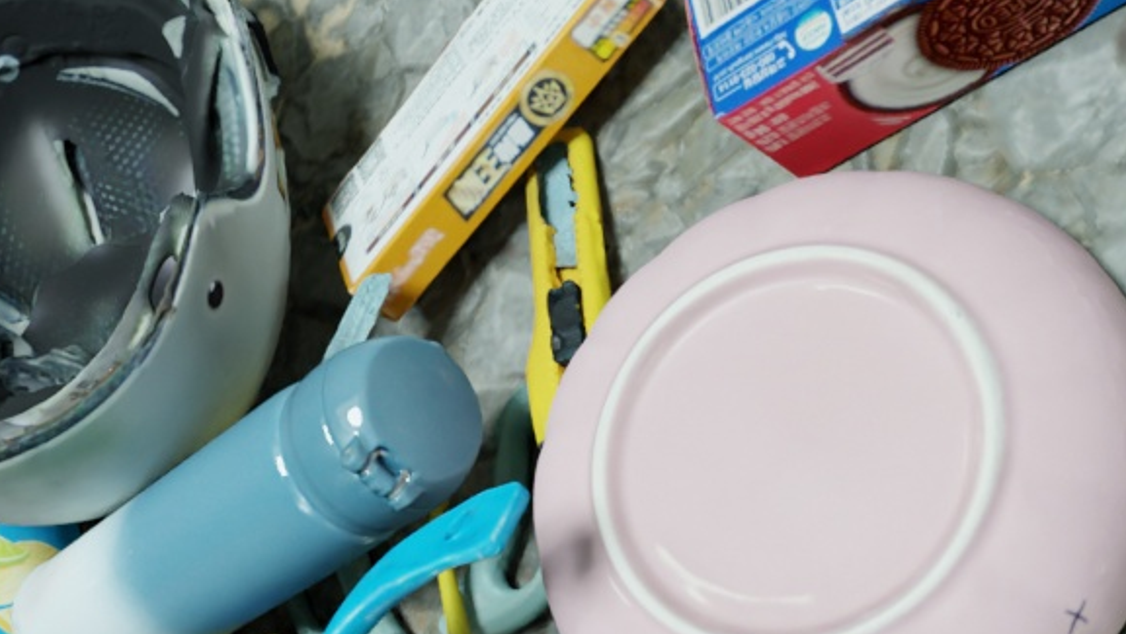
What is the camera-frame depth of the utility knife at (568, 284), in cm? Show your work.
Edge pixels: (544, 151), (542, 443)
Real size across the line of sight ≈ 10.3 cm
Apparent size = √((544 - 542)² + (443 - 151)²) = 292 px
Focal length ≈ 1790 px
Distance from the camera = focal length × real size / apparent size = 1790 × 10.3 / 292 = 63.1 cm
